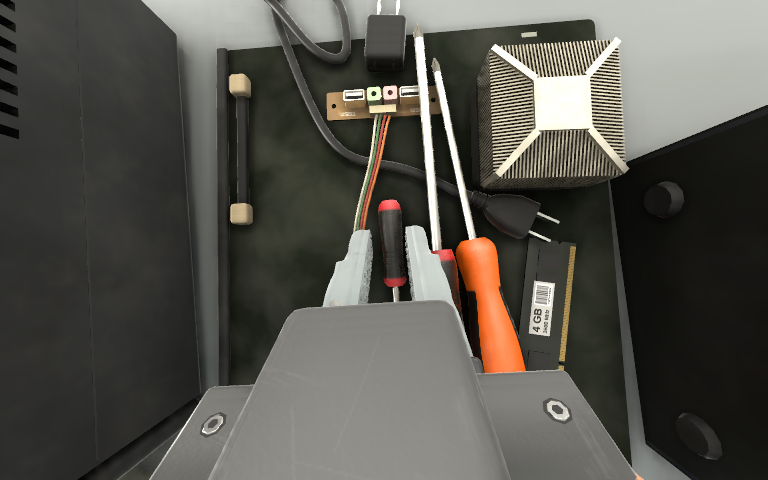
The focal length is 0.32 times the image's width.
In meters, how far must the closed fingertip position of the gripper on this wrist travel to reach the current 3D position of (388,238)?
0.004

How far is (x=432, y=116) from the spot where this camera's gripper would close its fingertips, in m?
0.094

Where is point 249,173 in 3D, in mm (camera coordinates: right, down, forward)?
(-97, -48, 195)

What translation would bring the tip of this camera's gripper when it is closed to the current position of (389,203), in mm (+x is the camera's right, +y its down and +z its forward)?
(1, -23, 4)

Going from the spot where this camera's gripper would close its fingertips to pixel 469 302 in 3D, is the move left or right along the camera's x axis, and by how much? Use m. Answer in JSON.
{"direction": "right", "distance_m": 0.050}

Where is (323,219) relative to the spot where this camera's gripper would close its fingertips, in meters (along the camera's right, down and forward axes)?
(-0.045, -0.014, 0.021)

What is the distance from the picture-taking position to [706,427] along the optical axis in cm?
13.4

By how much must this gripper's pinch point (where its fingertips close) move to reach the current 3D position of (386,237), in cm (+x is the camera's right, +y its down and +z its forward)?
(-0.1, -0.2, 0.5)

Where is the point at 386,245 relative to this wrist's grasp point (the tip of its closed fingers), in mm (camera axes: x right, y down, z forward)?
(-1, 3, 5)

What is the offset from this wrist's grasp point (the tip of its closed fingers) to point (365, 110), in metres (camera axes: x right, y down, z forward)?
(-0.016, -0.091, 0.022)

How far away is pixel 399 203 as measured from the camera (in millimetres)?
187

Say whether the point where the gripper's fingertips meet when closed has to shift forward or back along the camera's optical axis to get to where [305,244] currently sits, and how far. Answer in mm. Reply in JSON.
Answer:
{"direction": "forward", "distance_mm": 21}

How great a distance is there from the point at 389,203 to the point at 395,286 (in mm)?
53

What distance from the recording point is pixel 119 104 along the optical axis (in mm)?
151

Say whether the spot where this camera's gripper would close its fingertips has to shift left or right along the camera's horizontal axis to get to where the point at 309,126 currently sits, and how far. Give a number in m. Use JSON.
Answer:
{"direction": "left", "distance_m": 0.056}

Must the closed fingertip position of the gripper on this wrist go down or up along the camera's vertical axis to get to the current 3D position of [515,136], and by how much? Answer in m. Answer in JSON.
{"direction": "up", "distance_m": 0.055}

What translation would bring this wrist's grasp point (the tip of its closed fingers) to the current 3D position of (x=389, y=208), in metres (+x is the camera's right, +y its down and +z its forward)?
(0.001, -0.020, 0.003)

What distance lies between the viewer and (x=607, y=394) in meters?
0.173
